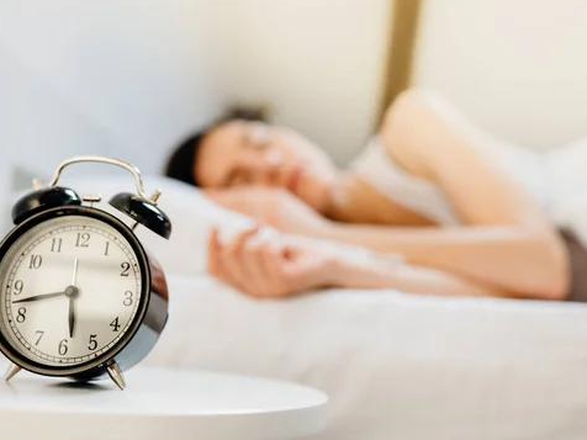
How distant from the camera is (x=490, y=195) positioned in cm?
103

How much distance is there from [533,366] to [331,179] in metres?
0.59

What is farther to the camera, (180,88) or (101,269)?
(180,88)

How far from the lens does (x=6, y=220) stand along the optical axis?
949mm

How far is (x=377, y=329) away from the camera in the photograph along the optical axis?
76cm

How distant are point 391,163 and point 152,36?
1.51 feet

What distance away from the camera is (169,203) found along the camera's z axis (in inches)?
38.2

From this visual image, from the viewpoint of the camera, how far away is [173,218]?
0.96 m

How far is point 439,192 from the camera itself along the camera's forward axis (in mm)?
1153

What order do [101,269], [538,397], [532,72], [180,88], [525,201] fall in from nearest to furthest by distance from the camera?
[101,269] → [538,397] → [532,72] → [525,201] → [180,88]

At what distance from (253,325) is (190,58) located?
55 cm

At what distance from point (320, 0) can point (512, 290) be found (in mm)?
491

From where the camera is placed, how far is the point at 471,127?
0.96 metres

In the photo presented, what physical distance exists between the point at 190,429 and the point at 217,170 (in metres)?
0.99

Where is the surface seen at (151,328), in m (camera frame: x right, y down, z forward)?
(-0.11, 0.09, 0.54)

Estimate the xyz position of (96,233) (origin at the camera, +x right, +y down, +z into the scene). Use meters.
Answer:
(-0.16, 0.01, 0.55)

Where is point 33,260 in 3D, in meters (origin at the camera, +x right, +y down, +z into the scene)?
(-0.21, 0.03, 0.54)

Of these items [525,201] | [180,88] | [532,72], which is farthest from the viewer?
[180,88]

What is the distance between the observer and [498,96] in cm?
88

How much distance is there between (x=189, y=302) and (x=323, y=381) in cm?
19

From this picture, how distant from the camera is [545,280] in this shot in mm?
905

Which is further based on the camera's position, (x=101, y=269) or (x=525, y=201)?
(x=525, y=201)

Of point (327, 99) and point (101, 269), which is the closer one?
point (101, 269)
